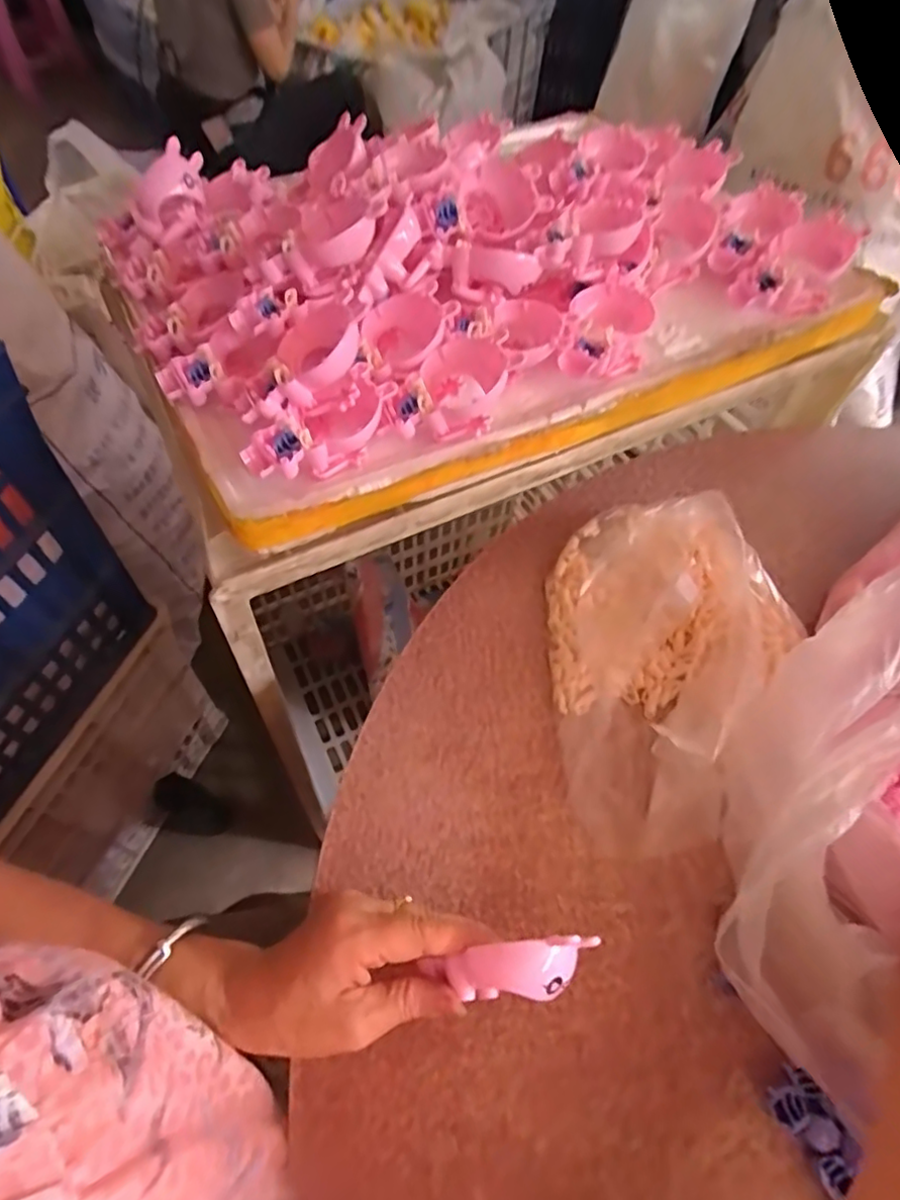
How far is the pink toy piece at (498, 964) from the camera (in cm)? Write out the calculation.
Edges: (418, 964), (600, 944)
Physical span: about 9.1 cm
Span in the image = sqrt((600 - 418)^2 + (964 - 944)^2) = 183 px
Focal length: about 610 px
Distance = focal length * physical span / span in the image = 610 * 9.1 / 183 = 30.3 cm
